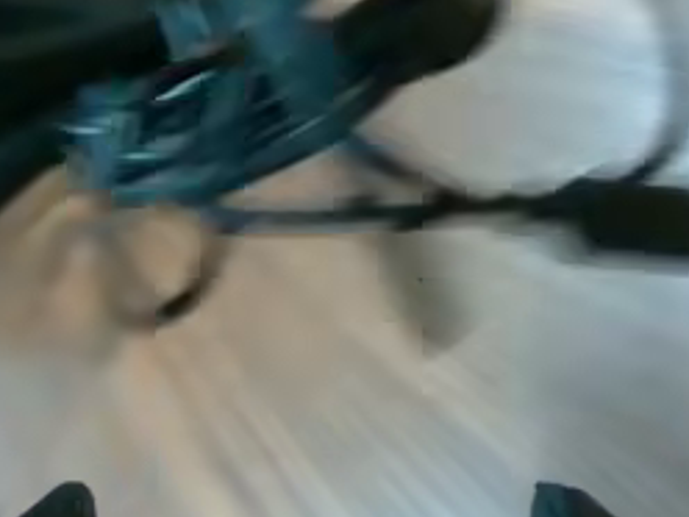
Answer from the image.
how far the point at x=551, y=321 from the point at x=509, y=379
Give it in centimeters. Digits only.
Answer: 2.5
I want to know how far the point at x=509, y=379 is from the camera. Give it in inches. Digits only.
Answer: 12.4
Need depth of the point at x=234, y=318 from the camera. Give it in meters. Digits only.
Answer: 0.452
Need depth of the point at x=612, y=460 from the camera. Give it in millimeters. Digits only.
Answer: 277
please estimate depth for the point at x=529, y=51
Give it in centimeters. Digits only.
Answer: 34.9
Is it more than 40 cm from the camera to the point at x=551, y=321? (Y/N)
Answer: N
